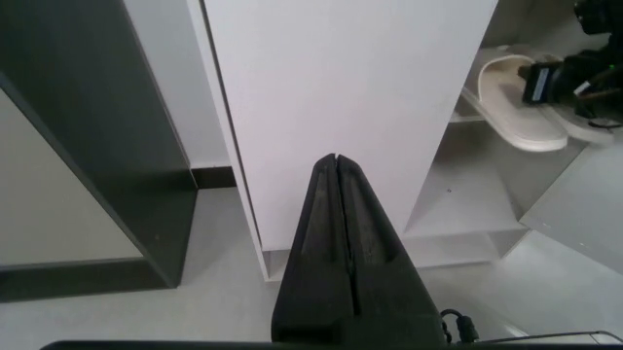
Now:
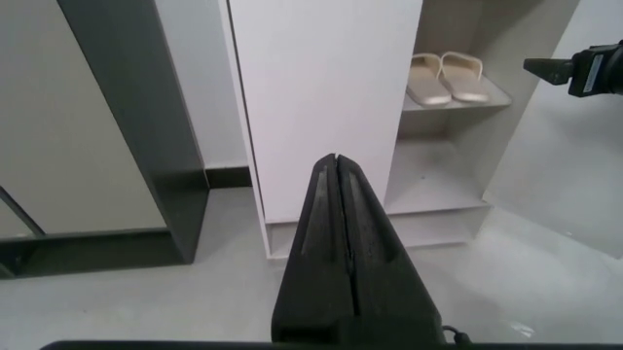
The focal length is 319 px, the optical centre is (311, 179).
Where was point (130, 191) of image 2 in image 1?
[92, 222]
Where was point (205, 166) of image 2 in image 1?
[191, 166]
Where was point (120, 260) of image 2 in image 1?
[94, 283]
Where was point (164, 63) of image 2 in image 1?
[129, 49]
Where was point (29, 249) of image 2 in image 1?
out of view
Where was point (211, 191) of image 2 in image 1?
[200, 191]
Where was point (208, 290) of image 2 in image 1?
[198, 319]
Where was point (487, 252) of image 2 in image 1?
[515, 273]
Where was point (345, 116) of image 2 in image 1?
[367, 140]
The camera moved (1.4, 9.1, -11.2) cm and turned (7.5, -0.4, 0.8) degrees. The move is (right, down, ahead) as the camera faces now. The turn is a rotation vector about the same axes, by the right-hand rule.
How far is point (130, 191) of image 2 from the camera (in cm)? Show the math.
In image 1: (92, 222)
Lens distortion: small
Corrected for the turn = (92, 222) rotated by (-7.5, 0.4, -0.8) degrees = (90, 268)
Parallax in y = 268 - 191 = 77 px
Pixels from centre = 268 - 179 = 89 px
Depth = (focal length * move down - pixels from centre * move ahead) / parallax = (319 * 9.1 - 89 * (-11.2)) / 77 = (2902.9 - (-996.8)) / 77 = 3899.7 / 77 = 50.6 cm
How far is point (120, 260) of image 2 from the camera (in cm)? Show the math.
In image 1: (94, 283)
Lens distortion: small
Corrected for the turn = (94, 283) rotated by (-7.5, 0.4, -0.8) degrees = (87, 334)
Parallax in y = 334 - 260 = 74 px
Pixels from centre = 334 - 179 = 155 px
Depth = (focal length * move down - pixels from centre * move ahead) / parallax = (319 * 9.1 - 155 * (-11.2)) / 74 = (2902.9 - (-1736)) / 74 = 4638.9 / 74 = 62.7 cm
